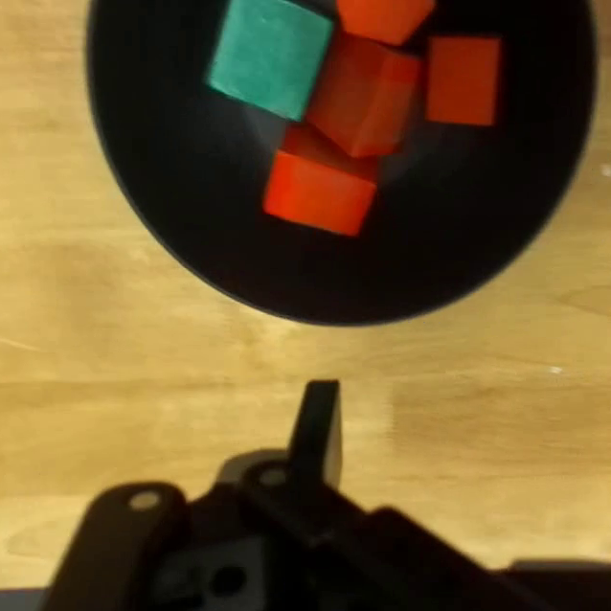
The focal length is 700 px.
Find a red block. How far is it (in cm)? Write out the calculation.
Pixel: (320, 183)
Edge pixels: (273, 165), (373, 198)
Span in pixels = √((373 - 273)² + (198 - 165)²) = 105 px
Real span ≈ 4.1 cm
Distance from the camera = focal length · real span / span in pixels = 700 · 4.1 / 105 = 27.3 cm
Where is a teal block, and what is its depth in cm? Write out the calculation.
Pixel: (269, 54)
Edge pixels: (221, 36), (319, 71)
Span in pixels = √((319 - 221)² + (71 - 36)²) = 104 px
Real span ≈ 3.7 cm
Distance from the camera = focal length · real span / span in pixels = 700 · 3.7 / 104 = 24.9 cm
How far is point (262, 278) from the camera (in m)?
0.283
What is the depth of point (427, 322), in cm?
35.4
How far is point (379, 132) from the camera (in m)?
0.274
